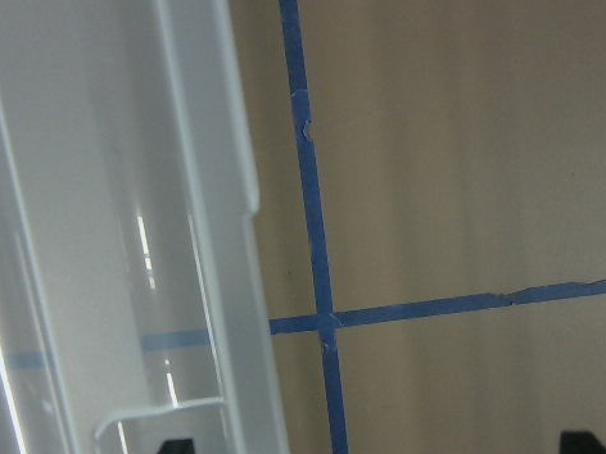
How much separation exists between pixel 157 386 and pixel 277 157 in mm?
169

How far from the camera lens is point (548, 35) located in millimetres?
368

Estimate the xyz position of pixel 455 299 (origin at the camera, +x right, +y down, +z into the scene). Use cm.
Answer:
(10.1, 4.8, 39.2)

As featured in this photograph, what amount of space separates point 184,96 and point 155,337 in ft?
0.503

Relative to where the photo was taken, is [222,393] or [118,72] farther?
[222,393]

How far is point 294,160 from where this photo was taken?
0.374 metres

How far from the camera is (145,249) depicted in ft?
1.242

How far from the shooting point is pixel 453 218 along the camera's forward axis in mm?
384

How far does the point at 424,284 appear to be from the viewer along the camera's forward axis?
38.9 centimetres

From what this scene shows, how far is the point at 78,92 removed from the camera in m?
0.363

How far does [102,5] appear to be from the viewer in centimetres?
35.6

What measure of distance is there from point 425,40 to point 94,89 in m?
0.202

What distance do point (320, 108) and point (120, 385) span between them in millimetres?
219

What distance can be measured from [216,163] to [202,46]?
0.229 ft

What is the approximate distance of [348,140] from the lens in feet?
1.226

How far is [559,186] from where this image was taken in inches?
15.09

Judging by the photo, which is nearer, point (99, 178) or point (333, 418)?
point (99, 178)

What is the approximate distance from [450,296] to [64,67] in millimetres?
278

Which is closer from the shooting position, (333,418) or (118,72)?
(118,72)

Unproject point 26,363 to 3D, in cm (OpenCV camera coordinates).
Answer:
(-17.5, 8.7, 38.6)

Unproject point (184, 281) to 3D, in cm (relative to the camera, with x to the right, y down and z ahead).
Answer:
(-7.5, 3.5, 38.3)
